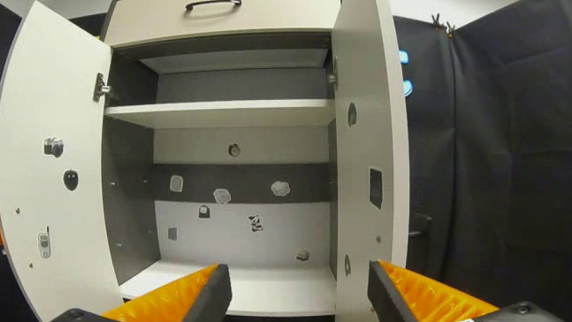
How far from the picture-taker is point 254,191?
685mm

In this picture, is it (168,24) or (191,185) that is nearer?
(168,24)

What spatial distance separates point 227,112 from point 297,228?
15.97 inches

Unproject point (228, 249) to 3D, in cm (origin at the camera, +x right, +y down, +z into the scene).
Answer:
(-15.7, 27.2, 68.1)

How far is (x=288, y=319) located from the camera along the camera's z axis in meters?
0.557

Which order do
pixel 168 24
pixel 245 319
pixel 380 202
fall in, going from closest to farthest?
1. pixel 380 202
2. pixel 168 24
3. pixel 245 319

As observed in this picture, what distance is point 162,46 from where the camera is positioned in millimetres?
438

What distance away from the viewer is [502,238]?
1.845ft

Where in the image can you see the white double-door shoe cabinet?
(224, 115)

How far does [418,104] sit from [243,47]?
57.6cm

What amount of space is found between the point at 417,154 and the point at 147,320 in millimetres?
832

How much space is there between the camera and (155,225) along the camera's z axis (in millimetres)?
644

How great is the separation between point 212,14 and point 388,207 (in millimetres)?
448

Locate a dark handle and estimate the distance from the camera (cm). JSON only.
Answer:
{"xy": [213, 3], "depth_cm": 39.8}

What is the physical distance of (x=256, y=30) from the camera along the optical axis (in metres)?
0.407

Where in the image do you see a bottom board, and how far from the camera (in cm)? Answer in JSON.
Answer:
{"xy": [260, 287], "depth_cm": 55.6}

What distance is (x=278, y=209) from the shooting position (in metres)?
0.692

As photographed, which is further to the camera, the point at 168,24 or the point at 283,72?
the point at 283,72

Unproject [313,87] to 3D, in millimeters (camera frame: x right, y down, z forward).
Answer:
(70, -217, 671)

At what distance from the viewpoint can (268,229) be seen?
0.691 m
